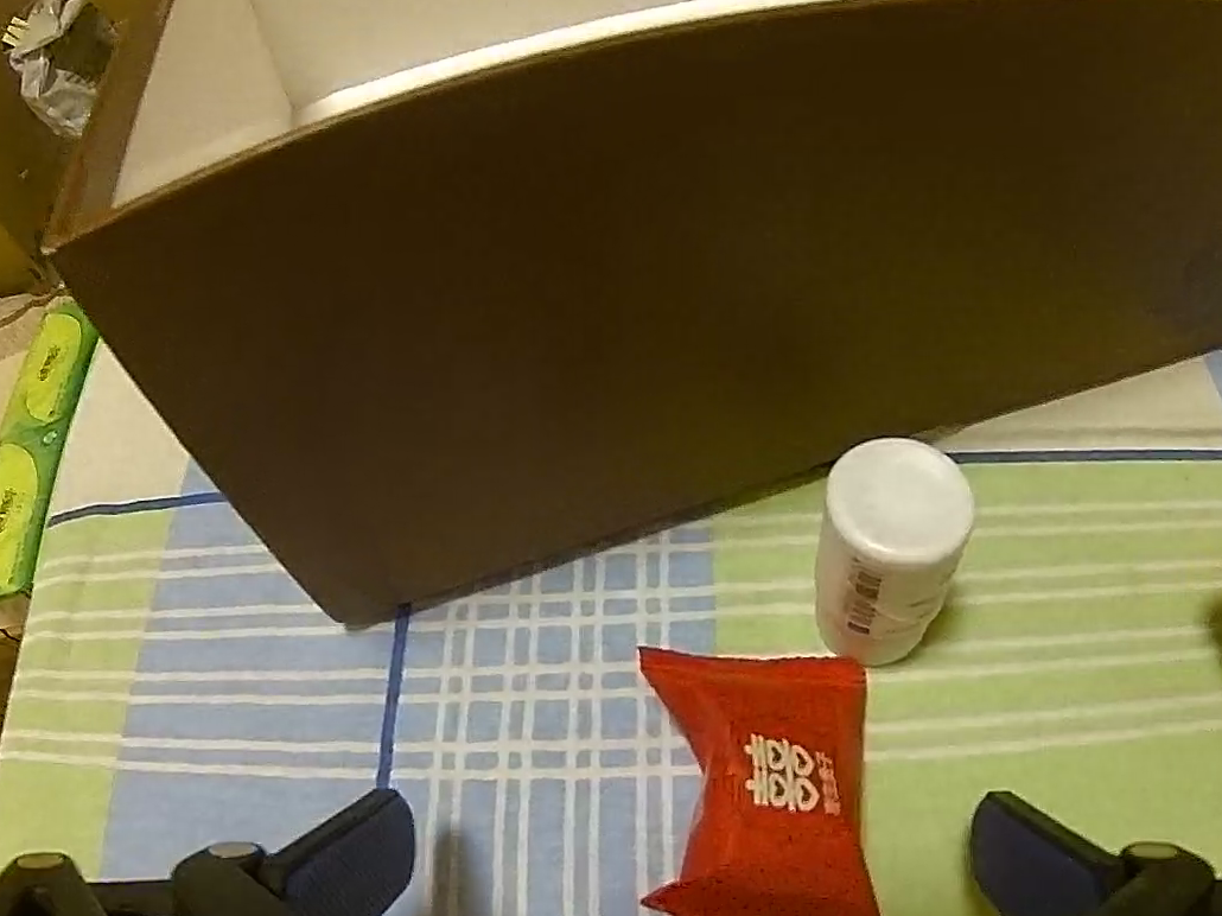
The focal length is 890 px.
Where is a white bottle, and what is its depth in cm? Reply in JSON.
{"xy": [890, 545], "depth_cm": 15.0}
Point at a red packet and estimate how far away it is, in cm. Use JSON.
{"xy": [776, 793], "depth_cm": 15.0}
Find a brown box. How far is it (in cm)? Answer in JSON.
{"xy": [718, 223], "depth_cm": 13.1}
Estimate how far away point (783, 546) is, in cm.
20.4
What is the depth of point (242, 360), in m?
0.12
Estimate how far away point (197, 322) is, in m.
0.11
